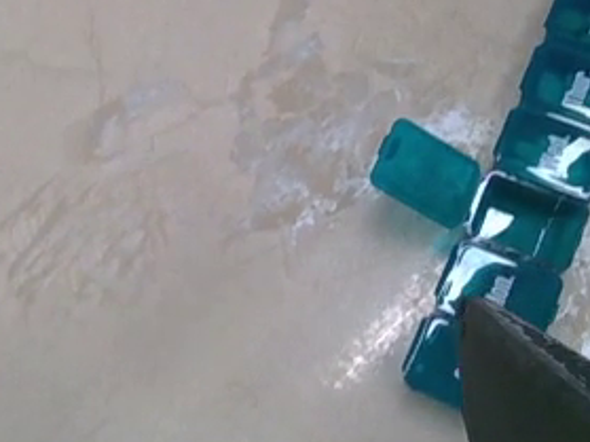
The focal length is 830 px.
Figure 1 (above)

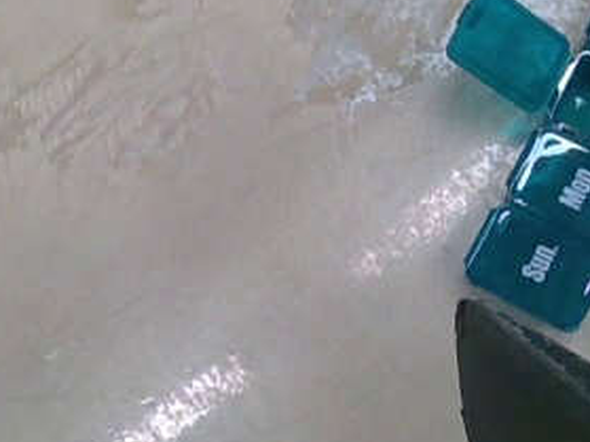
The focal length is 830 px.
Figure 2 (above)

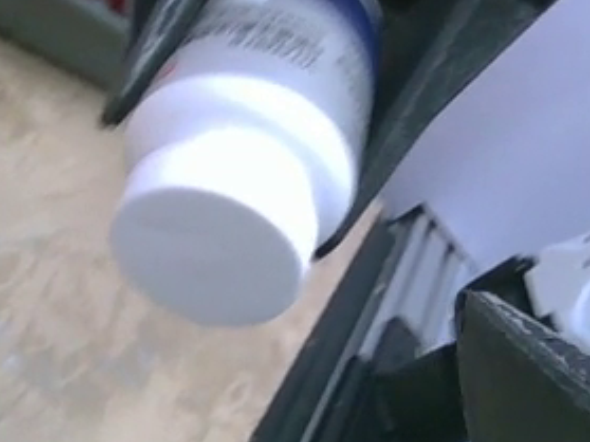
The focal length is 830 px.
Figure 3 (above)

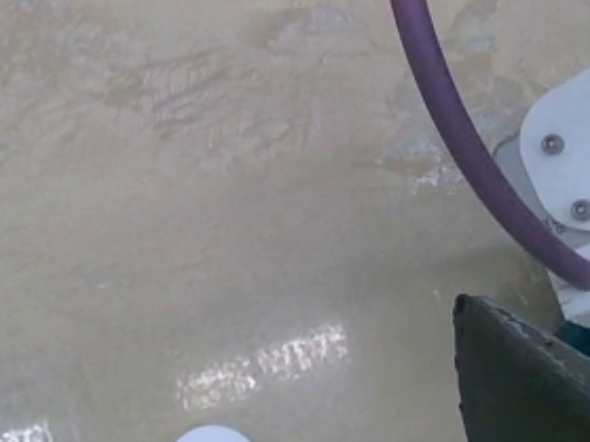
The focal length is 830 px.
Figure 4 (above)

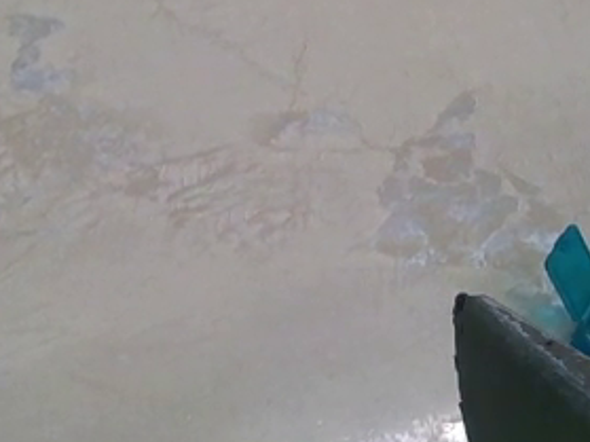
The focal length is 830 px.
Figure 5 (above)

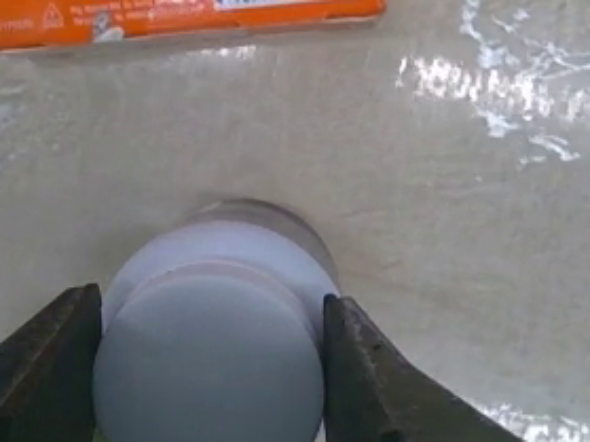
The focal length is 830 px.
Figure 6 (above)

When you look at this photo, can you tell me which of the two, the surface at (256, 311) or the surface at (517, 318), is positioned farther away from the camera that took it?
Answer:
surface at (517, 318)
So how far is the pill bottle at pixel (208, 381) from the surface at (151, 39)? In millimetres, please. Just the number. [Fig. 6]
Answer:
102
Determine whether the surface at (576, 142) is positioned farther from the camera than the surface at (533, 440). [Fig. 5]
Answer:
yes
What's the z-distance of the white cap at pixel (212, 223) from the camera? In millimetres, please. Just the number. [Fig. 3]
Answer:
148
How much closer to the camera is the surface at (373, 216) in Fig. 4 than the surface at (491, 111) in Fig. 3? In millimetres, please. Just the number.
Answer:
409
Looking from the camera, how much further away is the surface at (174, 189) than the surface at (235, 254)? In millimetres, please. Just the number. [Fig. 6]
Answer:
83
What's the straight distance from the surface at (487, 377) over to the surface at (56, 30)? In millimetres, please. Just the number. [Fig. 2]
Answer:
257
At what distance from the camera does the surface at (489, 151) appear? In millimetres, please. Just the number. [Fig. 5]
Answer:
447
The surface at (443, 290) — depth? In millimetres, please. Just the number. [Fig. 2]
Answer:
287
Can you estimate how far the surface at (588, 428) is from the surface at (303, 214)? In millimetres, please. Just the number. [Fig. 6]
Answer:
97
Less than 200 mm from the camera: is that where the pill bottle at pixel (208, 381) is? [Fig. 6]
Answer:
yes
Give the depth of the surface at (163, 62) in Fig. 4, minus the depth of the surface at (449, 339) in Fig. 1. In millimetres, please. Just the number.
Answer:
85
